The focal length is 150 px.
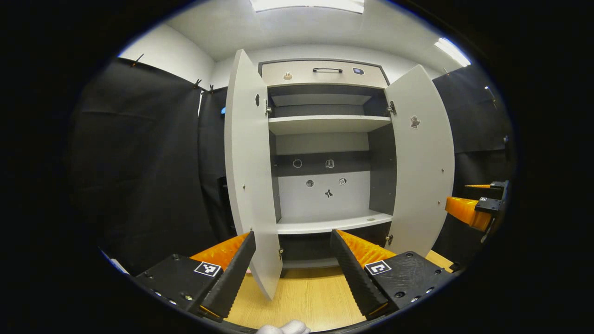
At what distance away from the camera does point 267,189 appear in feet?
1.298

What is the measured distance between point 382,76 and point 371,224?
625 mm

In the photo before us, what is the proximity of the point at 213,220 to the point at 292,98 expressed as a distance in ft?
3.302

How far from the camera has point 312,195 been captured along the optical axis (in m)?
0.666

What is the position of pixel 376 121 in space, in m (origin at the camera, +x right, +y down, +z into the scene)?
(0.273, -0.186, 0.430)

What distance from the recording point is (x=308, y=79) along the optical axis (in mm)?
405

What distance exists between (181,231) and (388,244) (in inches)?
43.45

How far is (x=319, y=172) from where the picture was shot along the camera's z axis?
0.663 m

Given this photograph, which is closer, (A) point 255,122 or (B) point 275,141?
(A) point 255,122

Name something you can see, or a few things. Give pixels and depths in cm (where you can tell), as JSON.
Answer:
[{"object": "shoe cabinet", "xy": [325, 139], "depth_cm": 65.5}, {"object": "handled drawer", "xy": [322, 73], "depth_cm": 40.1}, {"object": "wood-grain floor", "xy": [311, 299]}]

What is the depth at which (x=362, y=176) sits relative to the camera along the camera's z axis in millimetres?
659

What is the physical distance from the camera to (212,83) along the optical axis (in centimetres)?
98.5

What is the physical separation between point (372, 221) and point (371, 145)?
1.268 feet

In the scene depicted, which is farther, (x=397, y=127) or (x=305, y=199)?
(x=305, y=199)

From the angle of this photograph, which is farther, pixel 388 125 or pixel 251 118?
pixel 388 125

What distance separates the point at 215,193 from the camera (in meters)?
0.896

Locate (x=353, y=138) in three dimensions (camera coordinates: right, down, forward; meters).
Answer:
(0.274, -0.168, 0.651)

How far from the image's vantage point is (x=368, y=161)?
65.4 centimetres
